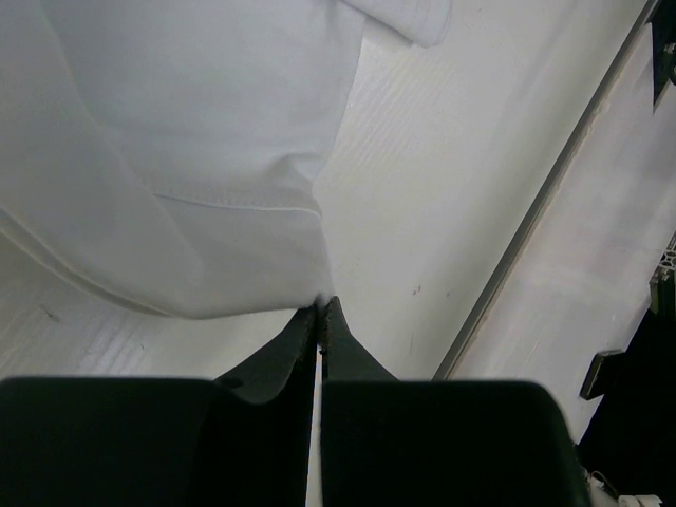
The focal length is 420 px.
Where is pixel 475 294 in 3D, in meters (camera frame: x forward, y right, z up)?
(0.347, 0.115, -0.031)

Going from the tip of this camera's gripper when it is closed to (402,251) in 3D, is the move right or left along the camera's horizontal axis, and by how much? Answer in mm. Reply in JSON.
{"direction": "right", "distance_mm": 48}

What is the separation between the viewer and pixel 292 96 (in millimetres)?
181

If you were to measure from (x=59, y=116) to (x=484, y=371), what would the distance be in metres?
0.38

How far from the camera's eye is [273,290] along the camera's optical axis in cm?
19.5

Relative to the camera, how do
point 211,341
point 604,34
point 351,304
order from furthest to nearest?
1. point 604,34
2. point 351,304
3. point 211,341

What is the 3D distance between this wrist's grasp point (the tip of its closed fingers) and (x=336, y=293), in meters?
0.09

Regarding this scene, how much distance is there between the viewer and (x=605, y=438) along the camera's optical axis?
2.586ft

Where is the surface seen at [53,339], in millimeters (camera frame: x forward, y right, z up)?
(150, -104, -30)

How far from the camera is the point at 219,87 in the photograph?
0.16 metres

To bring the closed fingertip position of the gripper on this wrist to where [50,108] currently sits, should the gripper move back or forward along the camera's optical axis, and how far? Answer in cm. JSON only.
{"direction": "back", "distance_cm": 1.8}

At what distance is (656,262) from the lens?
0.73 m

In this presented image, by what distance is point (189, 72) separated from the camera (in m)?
0.15

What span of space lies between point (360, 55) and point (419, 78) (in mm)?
46

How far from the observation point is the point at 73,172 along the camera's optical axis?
141 mm

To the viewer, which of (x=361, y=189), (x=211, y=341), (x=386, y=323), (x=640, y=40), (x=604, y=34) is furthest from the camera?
(x=640, y=40)

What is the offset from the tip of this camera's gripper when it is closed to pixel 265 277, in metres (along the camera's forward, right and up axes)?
(0.043, -0.028, 0.007)

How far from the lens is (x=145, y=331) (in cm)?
17.2

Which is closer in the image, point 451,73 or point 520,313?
point 451,73

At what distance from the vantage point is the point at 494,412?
0.03 m

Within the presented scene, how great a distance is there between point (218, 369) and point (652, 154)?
23.35 inches

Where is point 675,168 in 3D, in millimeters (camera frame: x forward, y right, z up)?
(621, 510, 135)

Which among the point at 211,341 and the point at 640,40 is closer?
the point at 211,341

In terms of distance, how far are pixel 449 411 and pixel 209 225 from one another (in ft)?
0.52

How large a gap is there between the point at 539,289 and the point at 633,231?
0.27 meters

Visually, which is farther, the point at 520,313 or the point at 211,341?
the point at 520,313

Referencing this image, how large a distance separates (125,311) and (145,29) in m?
0.10
